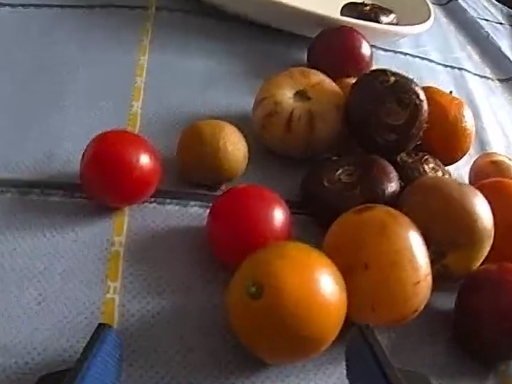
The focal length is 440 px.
Query: Would a block dropped immediately to the image-right of the cherry tomato near 118,162 crowd the space between the cherry tomato near 118,162 and the small orange near 285,299?
A) yes B) no
Result: A) yes
Query: Packing a shelf left to right in the order shown in the photo, does the cherry tomato near 118,162 go in after or before the small orange near 285,299?
A) before B) after
Result: A) before
Query: If a level laser beam moves downward across the image from its top, which of the small orange near 285,299 or the cherry tomato near 118,162 does it cross first?
A) the small orange B) the cherry tomato
Result: B) the cherry tomato
